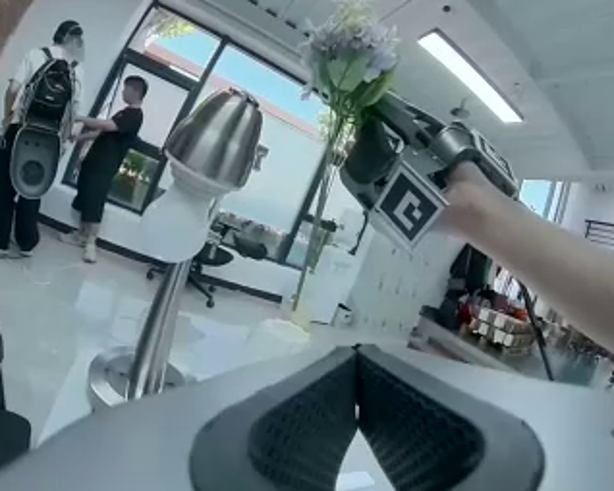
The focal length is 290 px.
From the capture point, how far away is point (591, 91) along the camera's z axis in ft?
4.836

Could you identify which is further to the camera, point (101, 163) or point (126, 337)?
point (101, 163)

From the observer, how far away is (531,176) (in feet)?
9.426

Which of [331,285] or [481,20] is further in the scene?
[331,285]

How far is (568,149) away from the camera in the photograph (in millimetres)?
2413

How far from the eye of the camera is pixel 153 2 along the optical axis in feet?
7.727

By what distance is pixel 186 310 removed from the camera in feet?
7.643

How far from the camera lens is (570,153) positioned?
7.840 feet

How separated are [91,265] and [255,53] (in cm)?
270.7

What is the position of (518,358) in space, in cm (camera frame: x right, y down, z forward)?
(256.7, 151.8, 304.7)

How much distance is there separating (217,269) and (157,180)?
112.2 cm

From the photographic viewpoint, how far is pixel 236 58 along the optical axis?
2869 millimetres

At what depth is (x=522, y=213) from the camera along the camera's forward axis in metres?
0.209

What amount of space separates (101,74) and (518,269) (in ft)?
11.240

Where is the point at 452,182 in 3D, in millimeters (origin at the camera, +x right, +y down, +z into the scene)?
(134, -56, 243)

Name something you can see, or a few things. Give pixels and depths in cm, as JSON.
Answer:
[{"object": "raised flowers", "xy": [354, 57], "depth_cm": 24.4}]

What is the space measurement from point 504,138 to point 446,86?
1.157 meters

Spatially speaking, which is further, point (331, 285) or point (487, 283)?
point (487, 283)
